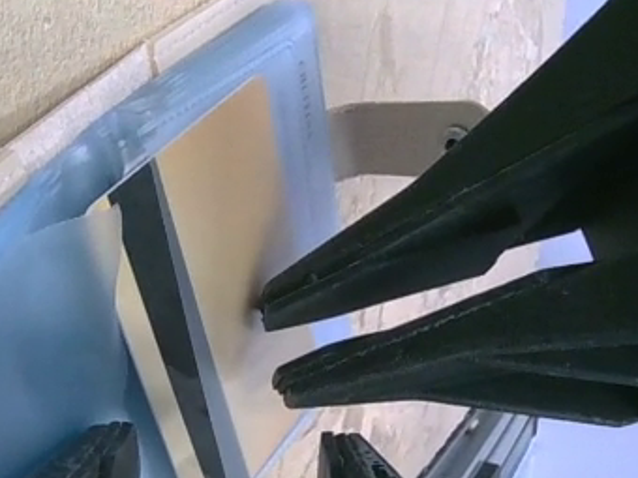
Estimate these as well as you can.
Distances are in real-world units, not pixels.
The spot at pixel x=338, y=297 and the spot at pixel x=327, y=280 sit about 8 millimeters from each other.
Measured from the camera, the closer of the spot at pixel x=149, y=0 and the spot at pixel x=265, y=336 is the spot at pixel x=149, y=0.
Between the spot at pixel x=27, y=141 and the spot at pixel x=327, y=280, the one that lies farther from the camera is the spot at pixel x=327, y=280.
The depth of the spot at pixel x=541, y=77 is 142 millimeters.
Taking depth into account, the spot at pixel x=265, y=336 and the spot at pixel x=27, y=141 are 76 millimeters apart.
